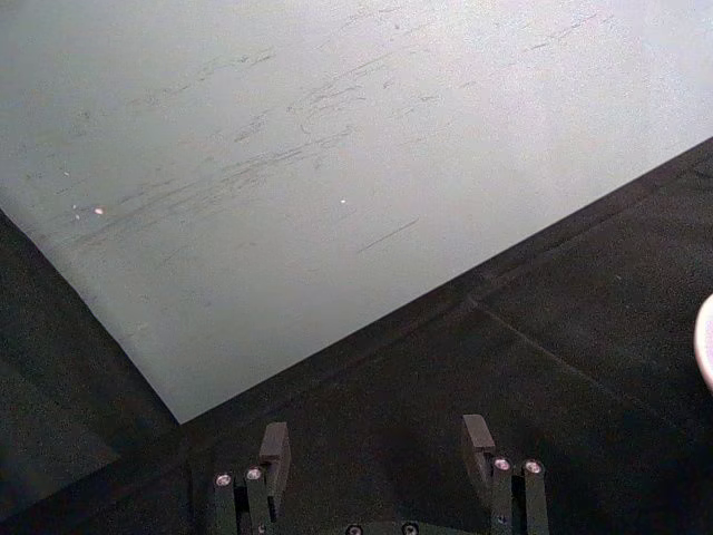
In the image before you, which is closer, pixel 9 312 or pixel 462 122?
pixel 9 312

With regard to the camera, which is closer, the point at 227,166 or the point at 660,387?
the point at 660,387

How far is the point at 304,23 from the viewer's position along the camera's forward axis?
60.8 centimetres

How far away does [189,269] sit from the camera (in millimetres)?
647

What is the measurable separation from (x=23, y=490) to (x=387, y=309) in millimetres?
544

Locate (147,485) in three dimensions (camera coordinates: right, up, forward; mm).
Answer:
(-169, -180, 348)

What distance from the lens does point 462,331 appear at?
0.375 metres

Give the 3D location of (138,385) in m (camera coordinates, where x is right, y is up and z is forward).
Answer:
(-0.311, -0.176, 0.619)

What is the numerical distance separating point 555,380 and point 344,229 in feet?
1.497

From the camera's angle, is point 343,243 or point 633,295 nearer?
point 633,295

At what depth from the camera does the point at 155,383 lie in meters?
0.674

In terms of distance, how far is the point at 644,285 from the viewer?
1.178 feet

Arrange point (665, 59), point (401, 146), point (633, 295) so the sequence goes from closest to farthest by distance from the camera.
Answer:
point (633, 295) < point (401, 146) < point (665, 59)

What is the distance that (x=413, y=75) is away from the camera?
0.681 metres

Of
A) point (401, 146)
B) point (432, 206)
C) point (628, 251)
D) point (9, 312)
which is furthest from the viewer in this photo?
point (432, 206)

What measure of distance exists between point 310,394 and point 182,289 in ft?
1.188

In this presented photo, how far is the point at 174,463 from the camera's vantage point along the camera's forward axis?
1.184 ft

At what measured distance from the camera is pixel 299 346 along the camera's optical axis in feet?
2.431

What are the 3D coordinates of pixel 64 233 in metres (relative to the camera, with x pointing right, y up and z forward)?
(-0.392, 0.036, 0.580)

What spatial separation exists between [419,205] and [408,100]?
0.170 meters

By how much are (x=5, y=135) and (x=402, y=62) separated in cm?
53.9

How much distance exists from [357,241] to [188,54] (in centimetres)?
36.0

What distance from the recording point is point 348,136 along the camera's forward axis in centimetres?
67.3
